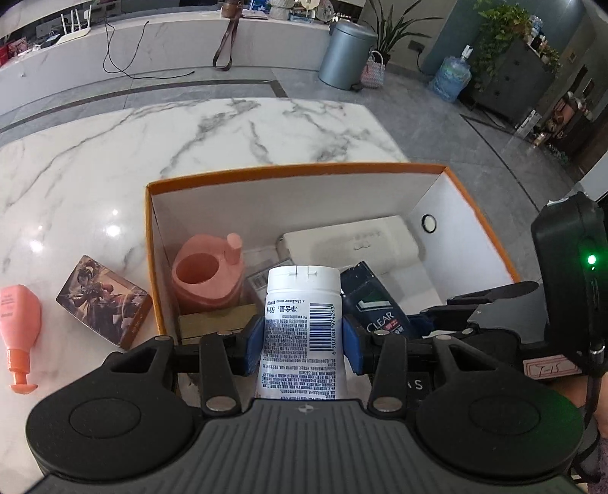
(1) Depth estimate for pixel (85, 175), please.
1. 667 mm 2. 288 mm 3. 438 mm
Solution: 2
(2) For my depth test, please say which of pixel (370, 18) and pixel (123, 299) is the farther object.
1. pixel (123, 299) 2. pixel (370, 18)
Solution: 2
(3) depth of pixel (170, 168)
1. 328 mm 2. 521 mm 3. 825 mm 4. 1308 mm
Solution: 1
(4) distance camera pixel (95, 278)
1. 211 mm 2. 463 mm
Solution: 1
(5) Which of the two, pixel (370, 327) or pixel (327, 35), is further from the camera?
1. pixel (370, 327) 2. pixel (327, 35)
Solution: 2
(6) If you measured straight from pixel (123, 299) to pixel (370, 327) with a ruler, what would you get?
1. 131 mm 2. 210 mm
Solution: 2
(7) What's the straight distance from pixel (95, 278) over to pixel (370, 18)?
1. 373 mm 2. 1210 mm 3. 2179 mm 4. 672 mm
Solution: 3
